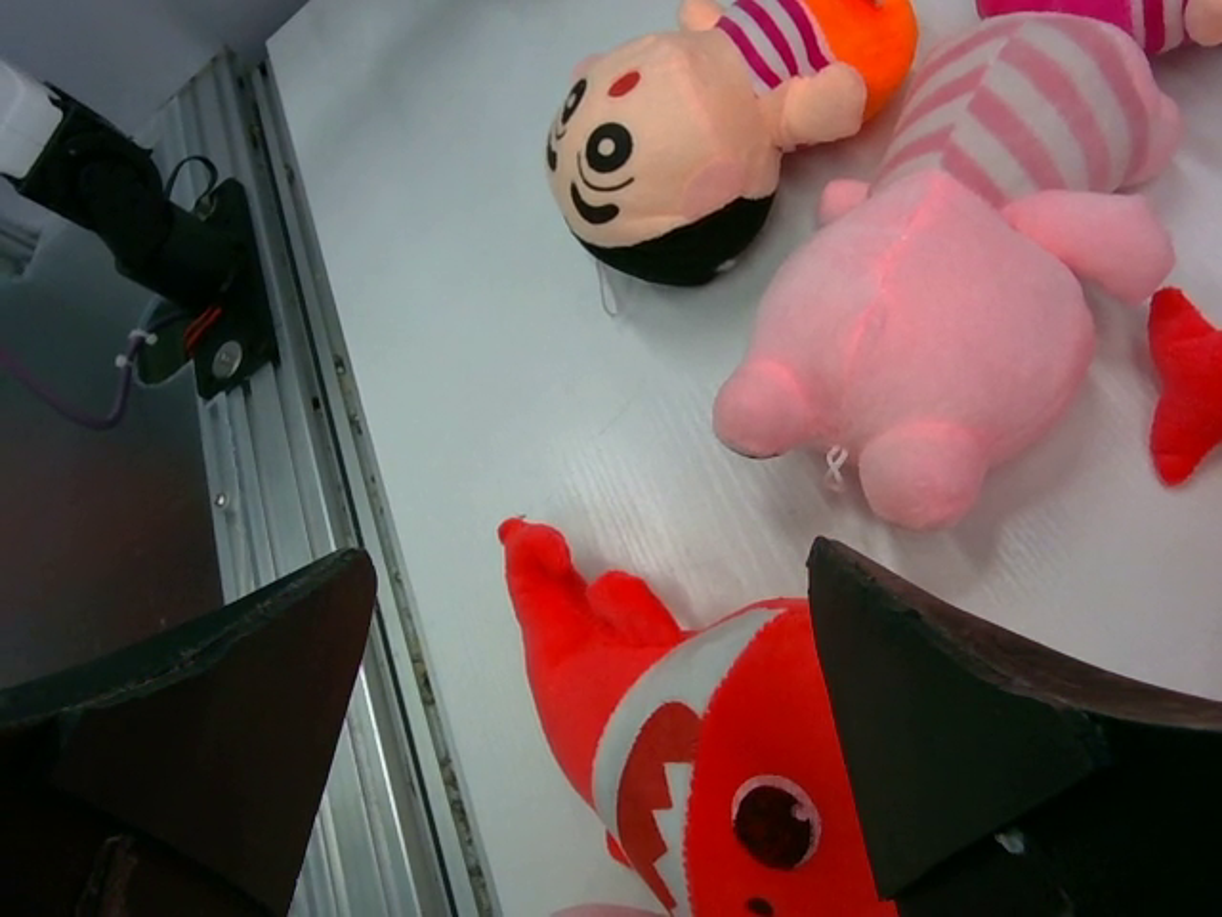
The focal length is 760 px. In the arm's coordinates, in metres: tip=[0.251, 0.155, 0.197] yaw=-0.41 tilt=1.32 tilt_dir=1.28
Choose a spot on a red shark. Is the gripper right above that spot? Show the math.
Red shark: at (1186, 344)
Spot straight below the gripper: (727, 639)
Error right in the picture ~ 0.149 m
Error up in the picture ~ 0.094 m
Picture right, in the arm's axes = (cos(yaw), sin(yaw)) = (cos(-0.41), sin(-0.41)) = (0.917, -0.399)
Picture up, in the arm's axes = (-sin(yaw), cos(yaw)) = (0.399, 0.917)
Move = error right * picture right + error up * picture up = 0.149 * (0.917, -0.399) + 0.094 * (0.399, 0.917) = (0.174, 0.027) m
New position = tip + move = (0.251, 0.155) + (0.174, 0.027) = (0.425, 0.182) m
Distance to move = sqrt(0.174**2 + 0.027**2) = 0.176 m
Lined up (within 0.02 m)? 0.176 >= 0.02, so no
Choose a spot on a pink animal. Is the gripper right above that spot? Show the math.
Pink animal: at (923, 344)
Spot straight below the gripper: (727, 639)
Error right in the picture ~ 0.068 m
Error up in the picture ~ 0.087 m
Picture right, in the arm's axes = (cos(yaw), sin(yaw)) = (cos(-0.41), sin(-0.41)) = (0.917, -0.399)
Picture up, in the arm's axes = (-sin(yaw), cos(yaw)) = (0.399, 0.917)
Move = error right * picture right + error up * picture up = 0.068 * (0.917, -0.399) + 0.087 * (0.399, 0.917) = (0.097, 0.053) m
New position = tip + move = (0.251, 0.155) + (0.097, 0.053) = (0.348, 0.208) m
Distance to move = sqrt(0.097**2 + 0.053**2) = 0.111 m
Lined up (within 0.02 m)? 0.111 >= 0.02, so no
